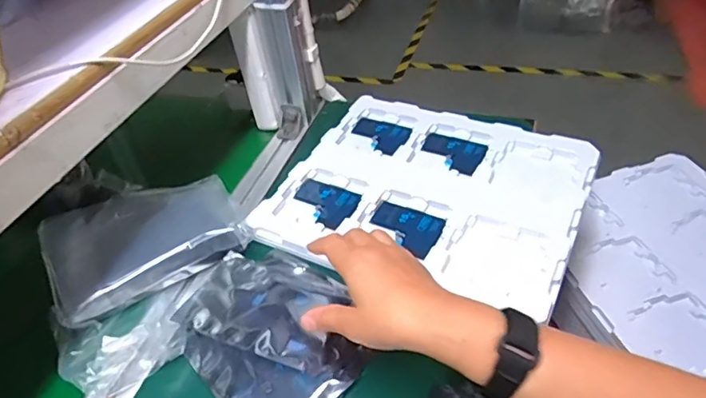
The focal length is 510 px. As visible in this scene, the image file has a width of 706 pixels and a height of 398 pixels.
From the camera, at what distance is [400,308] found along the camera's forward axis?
14.14 inches

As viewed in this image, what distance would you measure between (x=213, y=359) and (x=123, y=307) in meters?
0.124

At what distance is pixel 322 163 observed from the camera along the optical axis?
61.7 cm

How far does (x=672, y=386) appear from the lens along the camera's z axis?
1.090 ft

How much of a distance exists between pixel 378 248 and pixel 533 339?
128 mm

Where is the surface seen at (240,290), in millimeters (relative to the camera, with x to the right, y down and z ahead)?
(-109, 89, 495)

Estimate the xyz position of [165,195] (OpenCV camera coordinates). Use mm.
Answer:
(-209, -4, 569)

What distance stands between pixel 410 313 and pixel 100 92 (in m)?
0.297

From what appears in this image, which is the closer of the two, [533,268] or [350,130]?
[533,268]

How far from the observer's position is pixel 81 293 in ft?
1.563

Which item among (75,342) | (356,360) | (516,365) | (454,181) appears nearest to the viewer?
(516,365)

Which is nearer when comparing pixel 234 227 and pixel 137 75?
pixel 137 75

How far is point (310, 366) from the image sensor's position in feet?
1.396

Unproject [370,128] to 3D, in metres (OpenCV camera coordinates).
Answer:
(0.023, -0.093, 0.668)

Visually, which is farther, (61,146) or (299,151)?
(299,151)

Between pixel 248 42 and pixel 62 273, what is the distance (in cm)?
33.4

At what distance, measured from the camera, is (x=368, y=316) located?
368 mm

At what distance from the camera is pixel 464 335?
34.1cm

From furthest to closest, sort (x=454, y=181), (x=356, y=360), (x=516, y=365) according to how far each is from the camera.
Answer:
(x=454, y=181) → (x=356, y=360) → (x=516, y=365)

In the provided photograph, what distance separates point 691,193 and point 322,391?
2.088ft

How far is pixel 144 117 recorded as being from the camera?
82.1 cm

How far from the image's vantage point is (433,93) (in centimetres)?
223.7

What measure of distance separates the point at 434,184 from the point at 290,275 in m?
0.193
